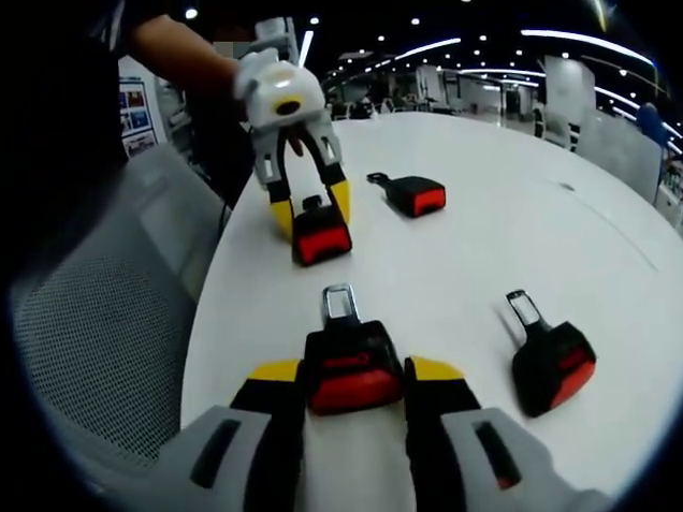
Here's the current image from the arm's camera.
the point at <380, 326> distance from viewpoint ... 12.2 cm
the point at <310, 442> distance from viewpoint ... 9.2 cm
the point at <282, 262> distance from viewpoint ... 22.4 cm
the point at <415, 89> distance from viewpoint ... 435.1 cm
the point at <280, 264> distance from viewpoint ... 22.2 cm
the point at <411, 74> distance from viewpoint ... 418.7 cm
